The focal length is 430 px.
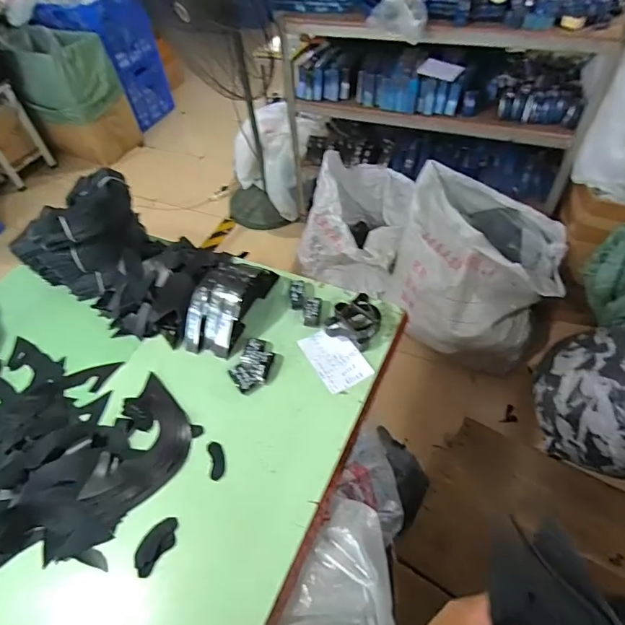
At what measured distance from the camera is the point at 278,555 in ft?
2.238

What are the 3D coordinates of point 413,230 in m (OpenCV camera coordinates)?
(0.368, -0.299, 1.558)

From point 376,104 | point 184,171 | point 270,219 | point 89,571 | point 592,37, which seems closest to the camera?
point 89,571

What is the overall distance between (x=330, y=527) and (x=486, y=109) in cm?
140.3

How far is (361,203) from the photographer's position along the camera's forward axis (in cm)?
185.4

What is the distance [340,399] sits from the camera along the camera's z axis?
2.819ft

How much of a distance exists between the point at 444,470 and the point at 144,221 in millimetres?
2015

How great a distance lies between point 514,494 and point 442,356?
1.695 feet

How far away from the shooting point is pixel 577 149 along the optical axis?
52.69 inches

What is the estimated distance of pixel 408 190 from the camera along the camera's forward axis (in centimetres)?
170.4

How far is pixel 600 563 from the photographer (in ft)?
3.809

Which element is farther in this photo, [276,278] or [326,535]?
[276,278]

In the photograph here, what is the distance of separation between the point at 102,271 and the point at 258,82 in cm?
130.0

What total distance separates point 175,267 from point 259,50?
1.190 m

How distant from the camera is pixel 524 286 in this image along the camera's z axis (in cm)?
151.6

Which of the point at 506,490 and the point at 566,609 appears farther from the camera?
the point at 506,490

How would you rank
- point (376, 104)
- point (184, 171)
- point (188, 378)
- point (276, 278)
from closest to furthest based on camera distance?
point (188, 378), point (276, 278), point (376, 104), point (184, 171)

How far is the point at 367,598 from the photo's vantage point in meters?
0.681

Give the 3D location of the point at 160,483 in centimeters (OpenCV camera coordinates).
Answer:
(-27.6, 31.0, 77.4)

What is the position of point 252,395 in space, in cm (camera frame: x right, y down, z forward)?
(-12.1, 16.8, 86.8)

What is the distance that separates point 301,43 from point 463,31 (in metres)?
0.565

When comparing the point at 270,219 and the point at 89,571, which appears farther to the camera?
the point at 270,219

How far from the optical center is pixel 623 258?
1.320 m
